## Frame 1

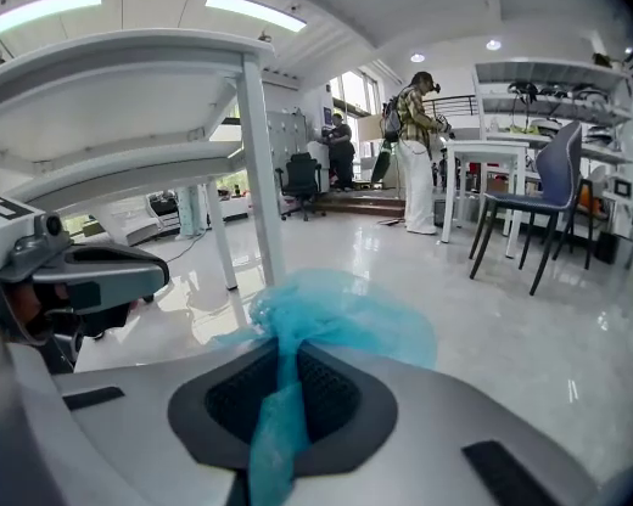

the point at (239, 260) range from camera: 1.29 m.
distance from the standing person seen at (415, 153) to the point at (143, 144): 1.88 m.
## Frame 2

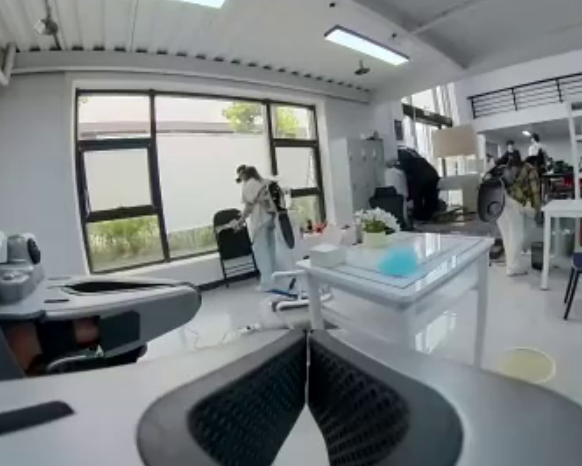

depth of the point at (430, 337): 1.72 m.
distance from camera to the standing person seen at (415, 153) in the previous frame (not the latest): 1.43 m.
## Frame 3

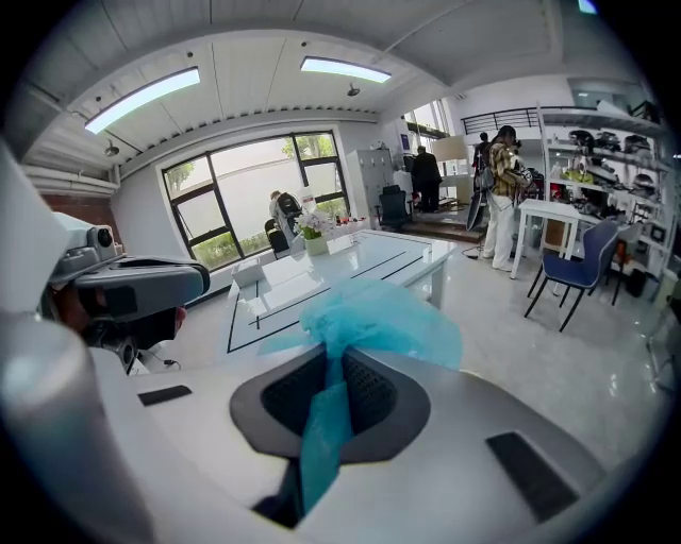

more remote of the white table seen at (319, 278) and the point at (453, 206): The point at (453, 206).
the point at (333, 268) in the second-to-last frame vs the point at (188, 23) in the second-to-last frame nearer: The point at (333, 268) in the second-to-last frame.
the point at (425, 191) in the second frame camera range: 4.42 m.
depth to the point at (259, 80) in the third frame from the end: 0.28 m.
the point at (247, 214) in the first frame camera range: 3.27 m.
